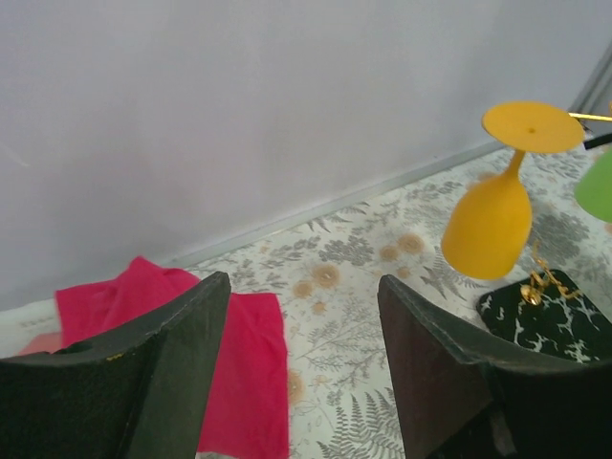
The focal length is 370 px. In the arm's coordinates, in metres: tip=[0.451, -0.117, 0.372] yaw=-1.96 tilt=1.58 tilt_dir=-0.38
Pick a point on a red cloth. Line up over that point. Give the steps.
Red cloth: pixel (245, 426)
Where the gripper would land: (315, 454)
Offset right in the image ≈ -0.076 m
Offset up in the image ≈ 0.020 m
Image right, in the arm's axes = (cos(yaw), sin(yaw)) = (cos(-1.96), sin(-1.96)) = (-0.379, -0.925)
Image up, in the arm's axes = (-sin(yaw), cos(yaw)) = (0.925, -0.379)
Move = offset right × image right + offset up × image up = -0.076 × (-0.379, -0.925) + 0.020 × (0.925, -0.379) = (0.047, 0.063) m
New position = tip + move = (0.451, -0.117) + (0.047, 0.063) = (0.498, -0.054) m
Length of the move = √(0.047² + 0.063²) = 0.079 m
Lined up to begin with (within 0.02 m)? 0.079 ≥ 0.02, so no
